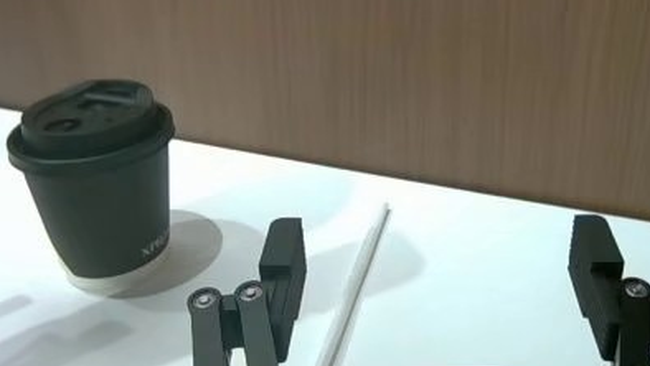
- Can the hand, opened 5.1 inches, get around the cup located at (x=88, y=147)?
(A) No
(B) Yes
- (B)
